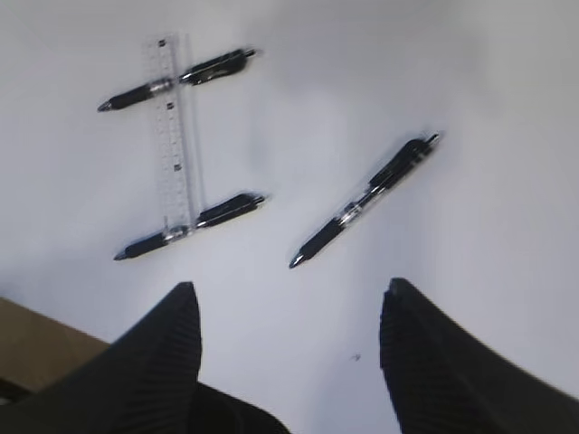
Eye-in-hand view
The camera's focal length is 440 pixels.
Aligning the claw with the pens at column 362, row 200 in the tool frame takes 5.9 cm to the right and 6.1 cm down.
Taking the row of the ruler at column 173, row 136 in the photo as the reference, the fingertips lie below it.
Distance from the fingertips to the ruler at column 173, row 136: 27.7 cm.
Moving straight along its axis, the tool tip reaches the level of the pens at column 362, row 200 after 19.3 cm.
